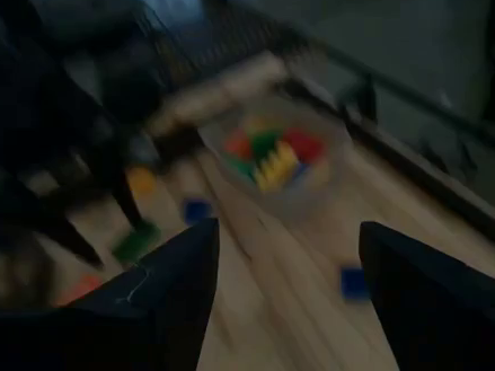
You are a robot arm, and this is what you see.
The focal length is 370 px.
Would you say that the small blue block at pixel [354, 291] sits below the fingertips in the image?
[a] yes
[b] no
a

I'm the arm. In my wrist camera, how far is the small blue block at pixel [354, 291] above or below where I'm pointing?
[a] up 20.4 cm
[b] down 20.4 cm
b

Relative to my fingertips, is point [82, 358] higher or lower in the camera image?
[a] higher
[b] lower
b

